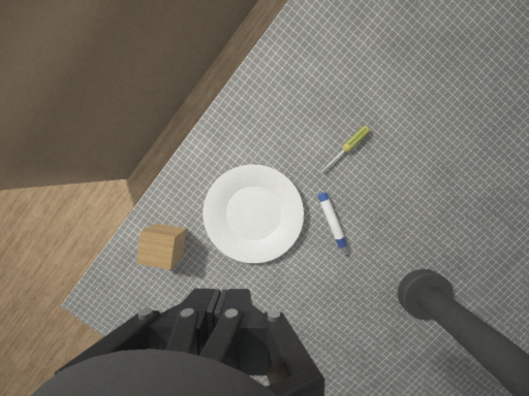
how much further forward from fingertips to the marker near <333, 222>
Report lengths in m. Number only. 0.295
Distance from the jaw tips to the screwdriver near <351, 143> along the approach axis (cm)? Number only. 29.9
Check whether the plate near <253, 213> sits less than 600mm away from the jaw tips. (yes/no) yes
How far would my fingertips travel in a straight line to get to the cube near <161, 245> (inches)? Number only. 11.8
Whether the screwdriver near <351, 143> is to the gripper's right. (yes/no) yes
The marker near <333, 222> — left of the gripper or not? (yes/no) no
